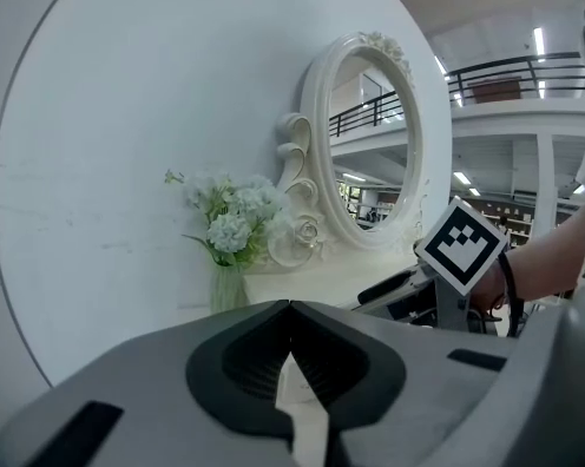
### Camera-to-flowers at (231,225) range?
17.9 cm

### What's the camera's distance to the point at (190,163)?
28.7 cm

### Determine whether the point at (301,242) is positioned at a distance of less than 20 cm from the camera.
no

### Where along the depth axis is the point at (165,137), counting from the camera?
25.3 cm

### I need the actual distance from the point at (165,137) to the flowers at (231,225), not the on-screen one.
24.4 cm

